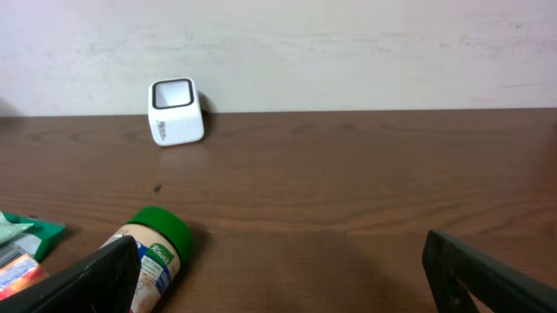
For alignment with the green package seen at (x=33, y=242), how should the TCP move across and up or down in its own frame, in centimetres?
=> left 26.0, down 13.7
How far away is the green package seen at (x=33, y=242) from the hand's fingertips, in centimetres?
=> 33.4
